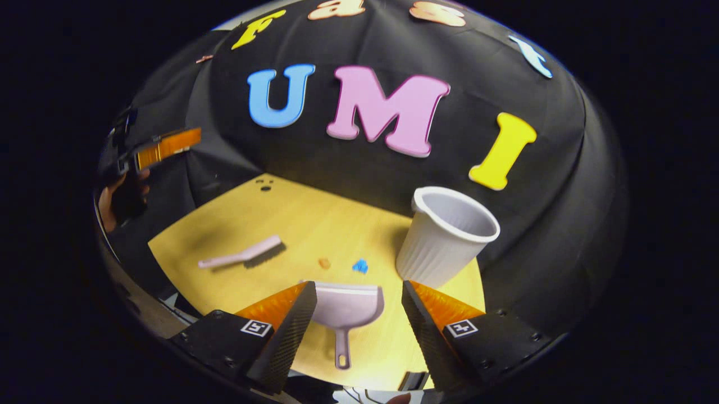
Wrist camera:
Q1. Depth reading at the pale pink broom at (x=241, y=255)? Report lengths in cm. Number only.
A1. 38.3

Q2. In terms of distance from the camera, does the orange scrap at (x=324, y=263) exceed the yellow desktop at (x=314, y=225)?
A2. No

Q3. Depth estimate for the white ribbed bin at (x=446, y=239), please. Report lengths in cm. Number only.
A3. 33.1

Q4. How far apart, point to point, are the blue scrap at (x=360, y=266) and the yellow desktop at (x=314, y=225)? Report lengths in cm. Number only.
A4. 24.6

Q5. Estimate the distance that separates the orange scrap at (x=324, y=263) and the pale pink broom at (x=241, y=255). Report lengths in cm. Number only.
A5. 23.1

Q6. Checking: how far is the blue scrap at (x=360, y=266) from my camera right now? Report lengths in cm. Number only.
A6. 48.0

